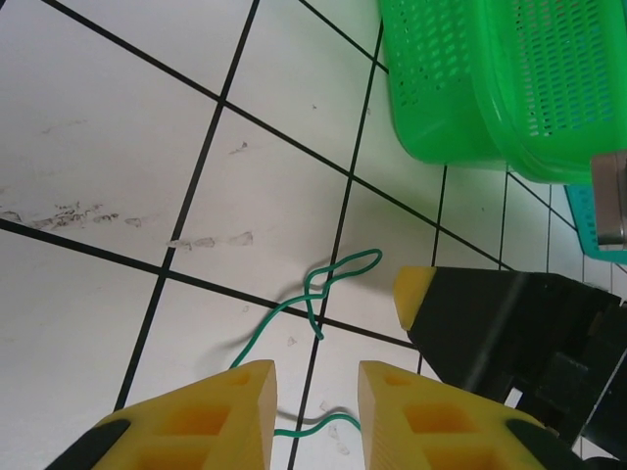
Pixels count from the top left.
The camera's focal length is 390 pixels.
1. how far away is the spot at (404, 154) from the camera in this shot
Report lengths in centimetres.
30.5 centimetres.
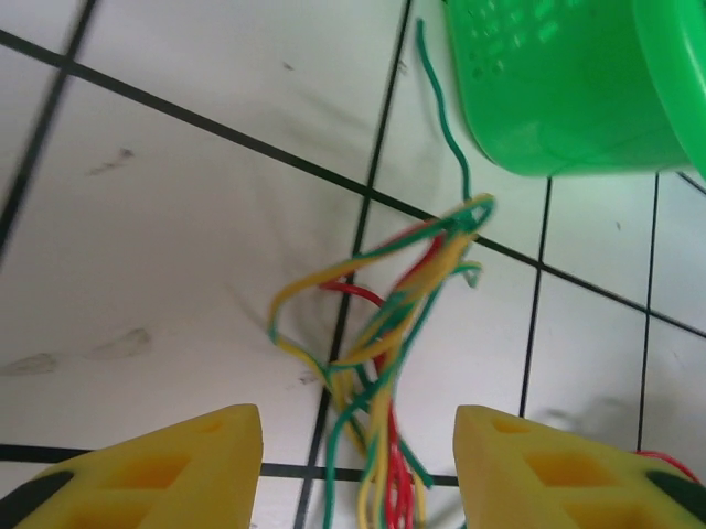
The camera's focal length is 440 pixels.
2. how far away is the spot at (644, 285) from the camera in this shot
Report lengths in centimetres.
25.5 centimetres.
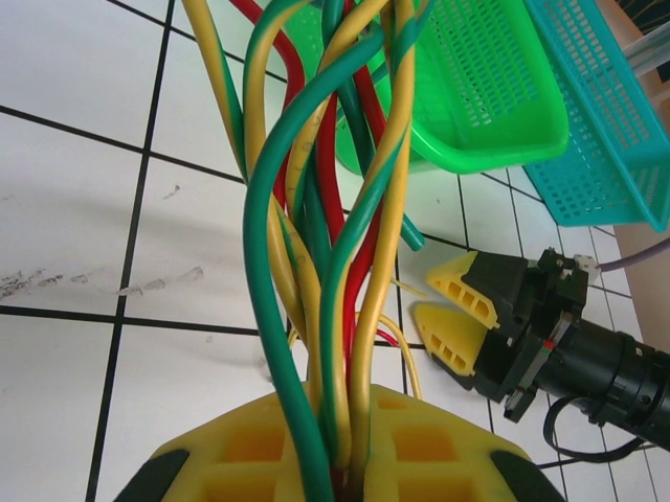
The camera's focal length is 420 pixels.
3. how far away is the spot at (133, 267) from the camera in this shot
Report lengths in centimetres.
22.1 centimetres.
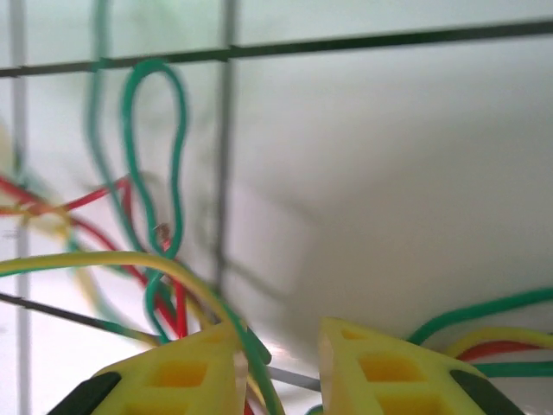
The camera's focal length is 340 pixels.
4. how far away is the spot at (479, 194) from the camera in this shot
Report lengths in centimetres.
8.5 centimetres.
